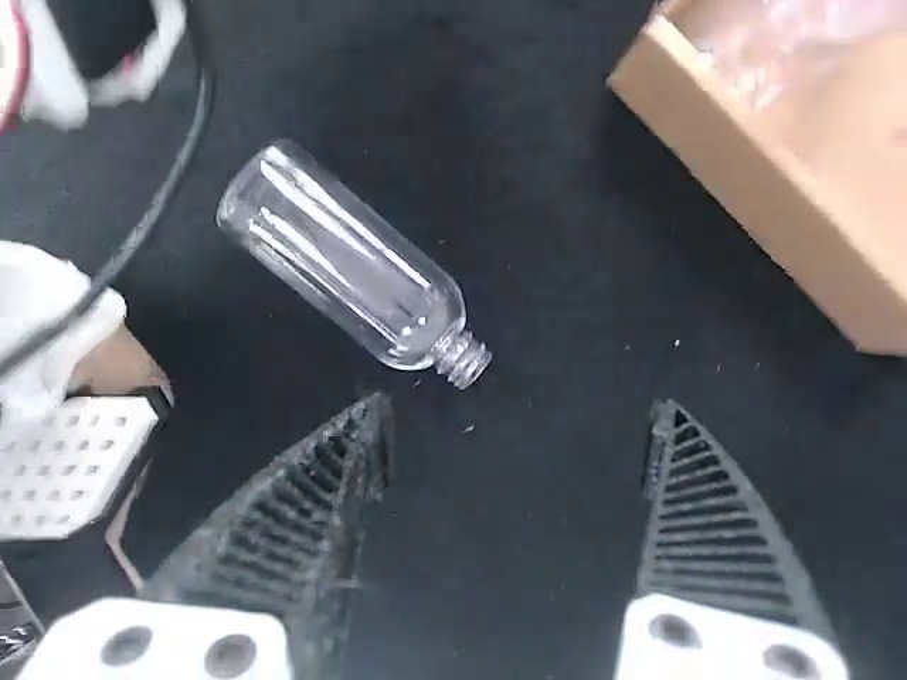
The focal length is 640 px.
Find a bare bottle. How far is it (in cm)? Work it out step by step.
Position in the image: (347, 269)
Edge pixels: (239, 170), (480, 375)
Size in the image = sqrt((480 - 239)^2 + (375 - 170)^2) = 316 px
Real size ≈ 12.2 cm
Distance from the camera = focal length * real size / size in the image = 640 * 12.2 / 316 = 24.7 cm
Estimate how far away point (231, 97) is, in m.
0.256
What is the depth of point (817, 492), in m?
0.267
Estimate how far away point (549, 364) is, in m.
0.263
